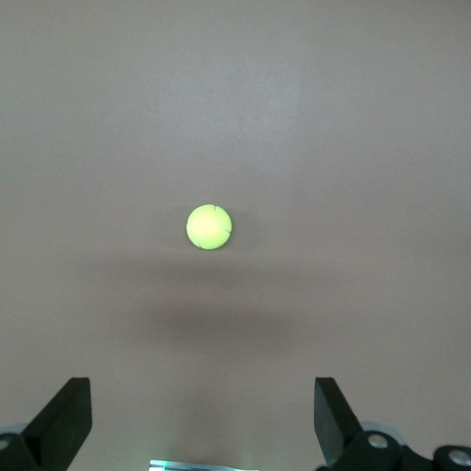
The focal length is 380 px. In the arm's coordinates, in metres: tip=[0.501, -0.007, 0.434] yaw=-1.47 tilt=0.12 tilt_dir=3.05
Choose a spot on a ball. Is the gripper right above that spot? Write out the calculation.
Ball: at (210, 226)
Where the gripper would land: (227, 225)
Offset right in the picture ≈ -0.024 m
Offset up in the picture ≈ 0.000 m
Picture right, in the arm's axes = (cos(yaw), sin(yaw)) = (cos(-1.47), sin(-1.47)) = (0.101, -0.995)
Picture up, in the arm's axes = (-sin(yaw), cos(yaw)) = (0.995, 0.101)
Move = offset right × picture right + offset up × picture up = -0.024 × (0.101, -0.995) + 0.000 × (0.995, 0.101) = (-0.002, 0.024) m
Goal = tip + move = (0.501, -0.007) + (-0.002, 0.024) = (0.499, 0.017) m
Length of the move = √((-0.002)² + 0.024²) = 0.024 m
Lined up (within 0.02 m)? 0.024 ≥ 0.02, so no
